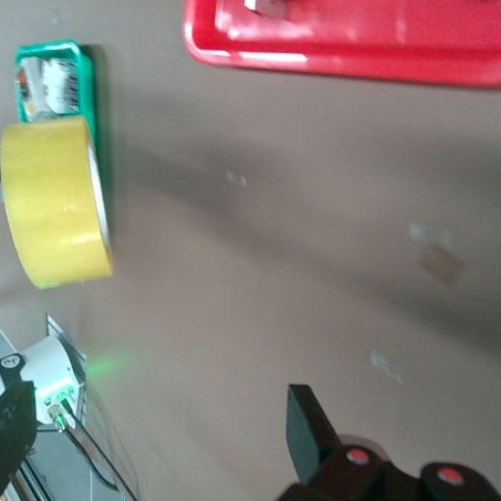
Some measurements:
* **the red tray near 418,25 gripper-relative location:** 17.8 cm right; 19.7 cm up; 17.2 cm forward
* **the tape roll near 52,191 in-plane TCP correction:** 7.1 cm left; 7.6 cm up
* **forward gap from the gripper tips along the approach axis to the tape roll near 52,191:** 9.4 cm
